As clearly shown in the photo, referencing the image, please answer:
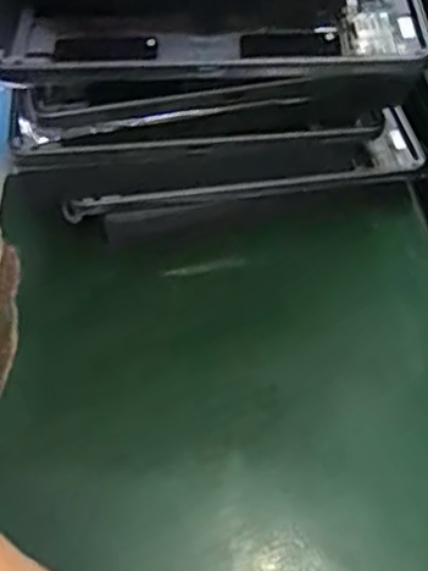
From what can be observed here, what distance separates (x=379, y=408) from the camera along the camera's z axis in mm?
321

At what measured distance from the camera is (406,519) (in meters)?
0.292

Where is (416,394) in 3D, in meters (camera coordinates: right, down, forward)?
(0.082, 0.043, 0.325)

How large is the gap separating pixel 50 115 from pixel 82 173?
38mm

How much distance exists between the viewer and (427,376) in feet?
1.080

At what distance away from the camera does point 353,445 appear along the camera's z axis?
0.310 metres

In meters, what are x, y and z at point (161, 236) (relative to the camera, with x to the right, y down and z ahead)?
(-0.025, -0.024, 0.361)

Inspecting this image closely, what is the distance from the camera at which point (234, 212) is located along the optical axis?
14.23 inches

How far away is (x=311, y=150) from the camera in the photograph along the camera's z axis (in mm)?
345

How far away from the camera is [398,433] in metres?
0.314

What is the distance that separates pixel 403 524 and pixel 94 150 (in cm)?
18.9

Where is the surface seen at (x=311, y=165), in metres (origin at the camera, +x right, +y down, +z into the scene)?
(0.044, -0.055, 0.351)

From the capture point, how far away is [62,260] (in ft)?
1.200

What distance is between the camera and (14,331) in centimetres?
33.8

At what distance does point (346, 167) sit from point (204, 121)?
7.7cm
